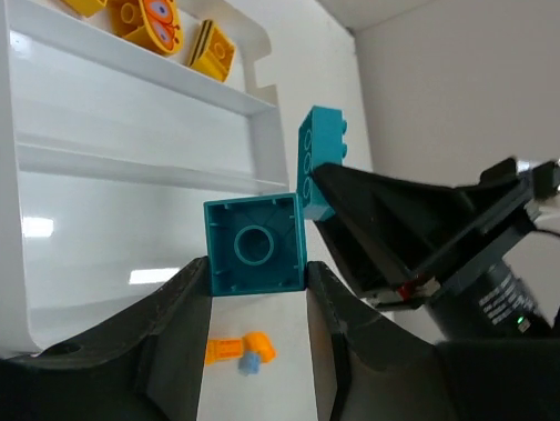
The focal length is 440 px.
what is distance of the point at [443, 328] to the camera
10.4 inches

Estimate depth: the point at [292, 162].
20.4 inches

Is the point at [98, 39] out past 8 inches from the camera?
yes

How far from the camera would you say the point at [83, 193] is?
10.7 inches

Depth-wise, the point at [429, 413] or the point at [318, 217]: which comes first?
the point at [429, 413]

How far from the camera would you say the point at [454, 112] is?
28.8 inches

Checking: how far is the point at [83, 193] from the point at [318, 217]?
5.9 inches

